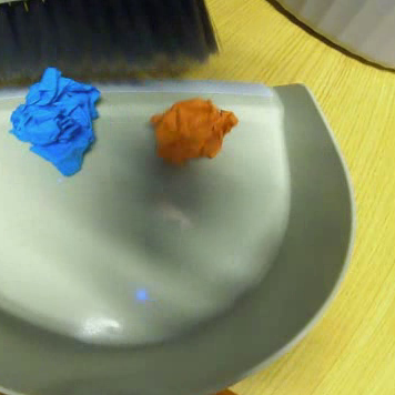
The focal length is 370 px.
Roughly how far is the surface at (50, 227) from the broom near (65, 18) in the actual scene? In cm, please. A straight line from the surface at (50, 227) to the broom near (65, 18) would be 11 centimetres long.
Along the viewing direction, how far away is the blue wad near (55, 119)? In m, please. The distance from the camera to the blue wad near (55, 119) is 0.15 metres.
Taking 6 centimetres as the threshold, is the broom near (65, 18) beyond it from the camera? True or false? true
